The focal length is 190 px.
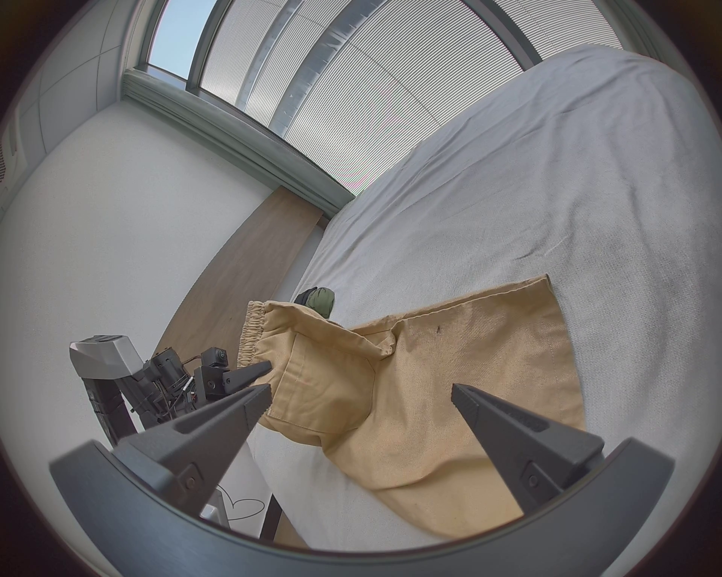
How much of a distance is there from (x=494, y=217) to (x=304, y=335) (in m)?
0.326

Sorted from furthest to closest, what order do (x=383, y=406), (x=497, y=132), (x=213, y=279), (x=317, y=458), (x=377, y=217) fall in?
(x=213, y=279)
(x=377, y=217)
(x=497, y=132)
(x=317, y=458)
(x=383, y=406)

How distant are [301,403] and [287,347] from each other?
6.9cm

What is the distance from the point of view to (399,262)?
0.403 meters

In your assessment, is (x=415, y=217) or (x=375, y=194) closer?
(x=415, y=217)

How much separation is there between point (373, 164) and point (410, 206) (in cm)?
85.4

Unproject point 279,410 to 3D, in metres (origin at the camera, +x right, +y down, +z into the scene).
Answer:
(-0.090, 0.133, 0.185)

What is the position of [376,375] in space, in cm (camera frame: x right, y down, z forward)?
(2.3, 12.8, 27.6)

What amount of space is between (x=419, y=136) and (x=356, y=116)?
390 millimetres

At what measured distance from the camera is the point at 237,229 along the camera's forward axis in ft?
3.306

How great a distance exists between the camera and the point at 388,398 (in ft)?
0.777

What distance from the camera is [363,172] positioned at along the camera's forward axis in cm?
118.5

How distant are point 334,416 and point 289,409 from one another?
59 mm

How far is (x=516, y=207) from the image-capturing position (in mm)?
225

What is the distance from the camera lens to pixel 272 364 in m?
0.217

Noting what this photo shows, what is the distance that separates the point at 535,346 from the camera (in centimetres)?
14.0

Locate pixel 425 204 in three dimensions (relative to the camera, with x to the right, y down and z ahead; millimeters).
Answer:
(158, -205, 437)

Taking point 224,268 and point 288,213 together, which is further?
point 288,213

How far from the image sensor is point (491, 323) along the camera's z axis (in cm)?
17.1

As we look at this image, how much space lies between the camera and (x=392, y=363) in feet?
0.856

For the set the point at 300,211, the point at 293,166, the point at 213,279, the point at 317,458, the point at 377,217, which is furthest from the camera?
the point at 300,211

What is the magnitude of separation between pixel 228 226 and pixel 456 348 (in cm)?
130.4

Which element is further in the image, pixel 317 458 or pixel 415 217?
pixel 415 217
